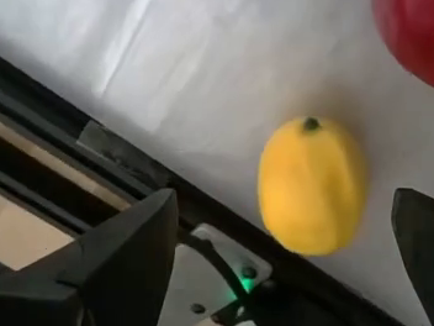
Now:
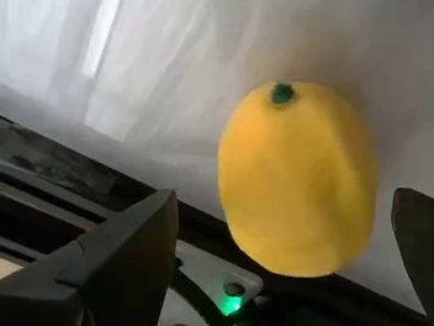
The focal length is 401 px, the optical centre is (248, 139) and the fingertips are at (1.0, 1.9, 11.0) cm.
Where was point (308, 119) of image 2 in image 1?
[327, 143]
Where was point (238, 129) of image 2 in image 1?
[278, 143]
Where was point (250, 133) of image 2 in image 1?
[288, 147]
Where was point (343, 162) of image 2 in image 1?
[346, 176]
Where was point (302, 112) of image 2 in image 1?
[323, 138]
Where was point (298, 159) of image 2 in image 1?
[318, 169]
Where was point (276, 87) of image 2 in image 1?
[307, 119]
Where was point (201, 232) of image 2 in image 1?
[225, 222]
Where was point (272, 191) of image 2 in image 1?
[295, 187]
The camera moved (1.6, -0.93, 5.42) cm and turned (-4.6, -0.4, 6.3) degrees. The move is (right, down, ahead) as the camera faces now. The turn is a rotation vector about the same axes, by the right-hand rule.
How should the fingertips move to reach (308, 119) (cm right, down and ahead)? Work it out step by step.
Match in image 1: (327, 143)
Lens distortion: small
With the camera's turn undone = (327, 143) rotated by (4.6, 0.4, -6.3) degrees = (328, 102)
Shift in x = 328 - 308 = 20 px
Pixels from centre = 328 - 248 = 80 px
Depth = (focal length * move right - pixels from centre * move ahead) / shift = (401 * 1.6 - 80 * 5.42) / 20 = (641.6 - 433.6) / 20 = 208 / 20 = 10.4 cm
Right of the camera = (x - centre x) * depth / focal length = (308 - 248) * 10.4 / 401 = 1.6 cm
Down from the camera = (y - centre y) * depth / focal length = (119 - 139) * 10.4 / 401 = -0.5 cm
Offset = (right, down, depth) - fingertips = (1.6, -0.5, 10.4) - (1.0, 1.9, 11.0) = (0.6, -2.4, -0.6) cm
Would the fingertips close on that exact spot? no
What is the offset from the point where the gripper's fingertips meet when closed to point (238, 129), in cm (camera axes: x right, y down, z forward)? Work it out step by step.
Match in image 1: (278, 143)
Lens distortion: small
With the camera's turn undone = (278, 143) rotated by (4.6, 0.4, -6.3) degrees = (279, 107)
Shift in x = 279 - 238 = 41 px
Pixels from centre = 279 - 248 = 31 px
Depth = (focal length * move right - pixels from centre * move ahead) / shift = (401 * 1.6 - 31 * 5.42) / 41 = (641.6 - 168.02) / 41 = 473.58 / 41 = 11.6 cm
Right of the camera = (x - centre x) * depth / focal length = (238 - 248) * 11.6 / 401 = -0.3 cm
Down from the camera = (y - centre y) * depth / focal length = (129 - 139) * 11.6 / 401 = -0.3 cm
Offset = (right, down, depth) - fingertips = (-0.3, -0.3, 11.6) - (1.0, 1.9, 11.0) = (-1.3, -2.2, 0.6) cm
Would the fingertips close on that exact spot? no
